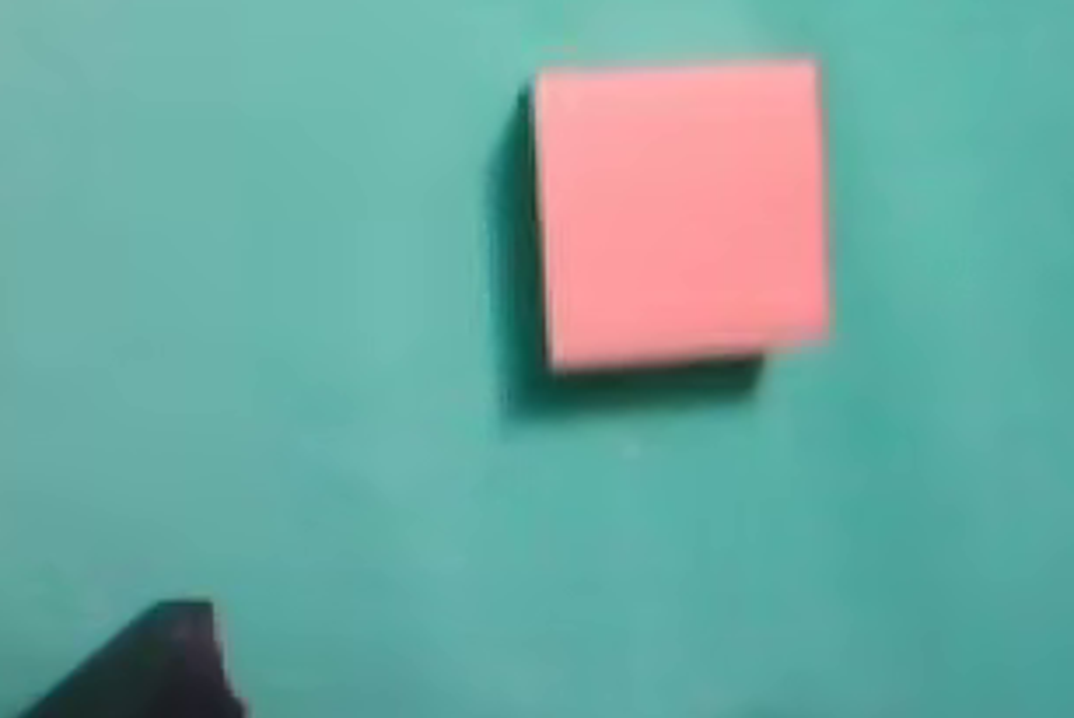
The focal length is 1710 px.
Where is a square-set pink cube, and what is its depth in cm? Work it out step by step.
Pixel: (676, 173)
Endpoints: (674, 68), (689, 359)
Size in pixels = sqrt((689 - 674)^2 + (359 - 68)^2) = 291 px
Real size ≈ 3.1 cm
Distance from the camera = focal length * real size / size in pixels = 1710 * 3.1 / 291 = 18.2 cm
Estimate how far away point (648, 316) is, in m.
0.184
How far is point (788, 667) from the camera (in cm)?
21.4
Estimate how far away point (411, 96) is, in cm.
20.4
